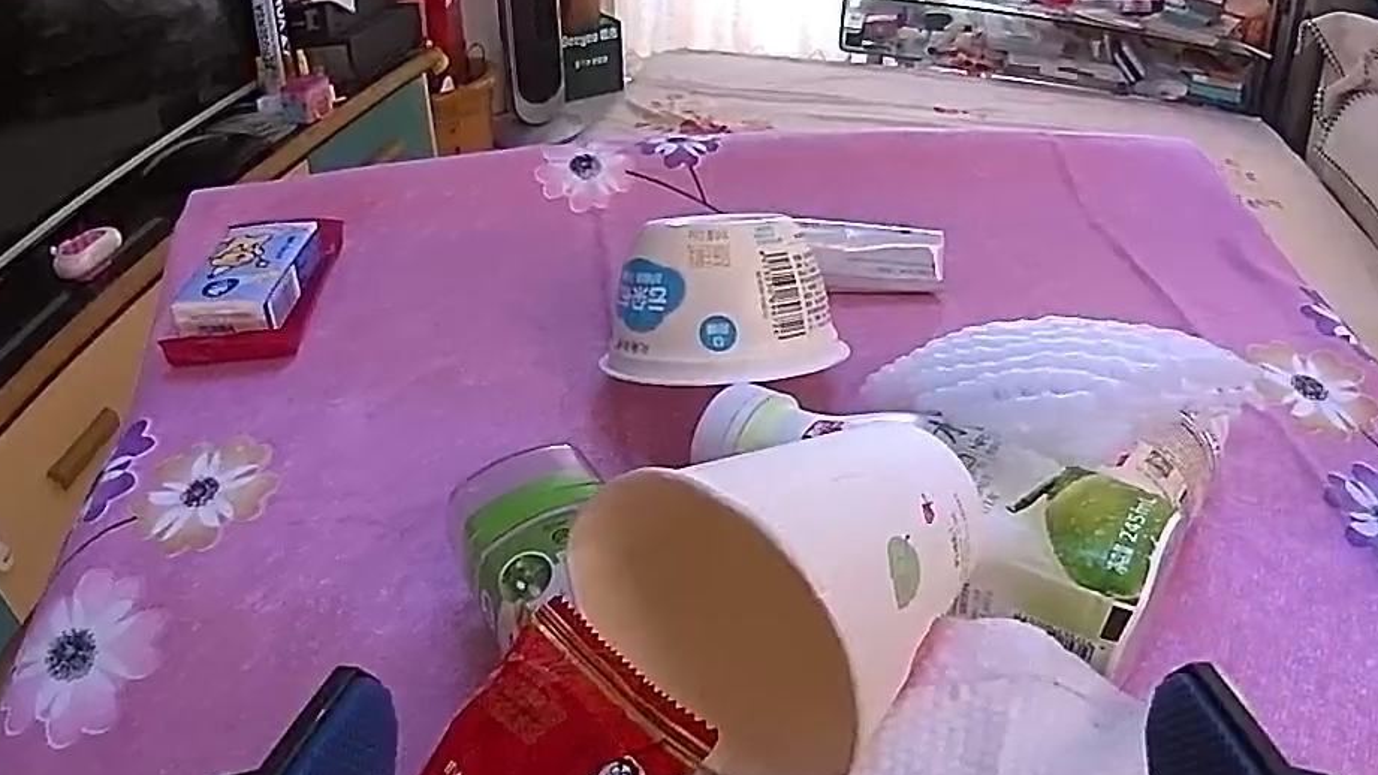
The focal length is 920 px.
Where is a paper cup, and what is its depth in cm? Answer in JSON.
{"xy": [720, 301], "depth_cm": 30.7}
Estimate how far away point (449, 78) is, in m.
2.167
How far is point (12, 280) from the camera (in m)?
1.124
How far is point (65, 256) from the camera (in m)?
1.117
